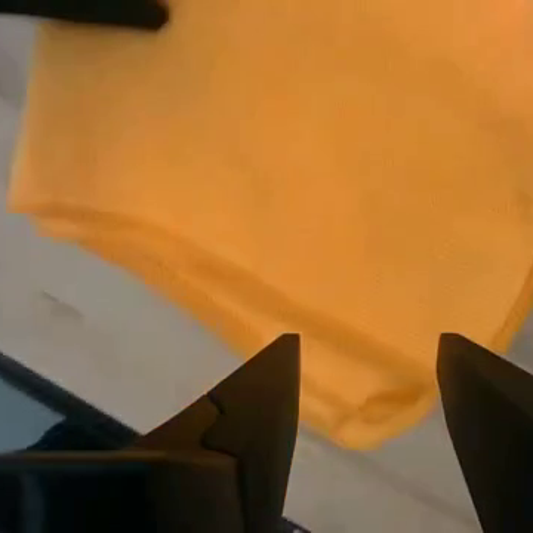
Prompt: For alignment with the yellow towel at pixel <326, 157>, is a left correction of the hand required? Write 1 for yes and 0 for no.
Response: 1

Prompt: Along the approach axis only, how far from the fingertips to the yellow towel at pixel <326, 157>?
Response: 9.5 cm

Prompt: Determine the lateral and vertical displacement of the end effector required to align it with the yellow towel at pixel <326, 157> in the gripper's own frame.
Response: 1.3 cm to the left, 3.1 cm up

